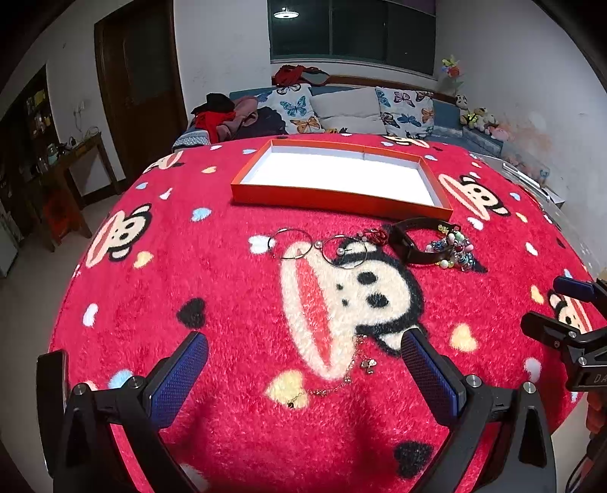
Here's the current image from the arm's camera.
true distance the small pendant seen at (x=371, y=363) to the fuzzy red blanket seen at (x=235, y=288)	5.5 in
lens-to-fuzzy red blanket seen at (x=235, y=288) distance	8.4 in
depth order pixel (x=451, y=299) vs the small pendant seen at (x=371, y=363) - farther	pixel (x=451, y=299)
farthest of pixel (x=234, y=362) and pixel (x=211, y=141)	pixel (x=211, y=141)
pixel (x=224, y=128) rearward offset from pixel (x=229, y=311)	40.9 in
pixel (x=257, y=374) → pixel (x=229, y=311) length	2.5 in
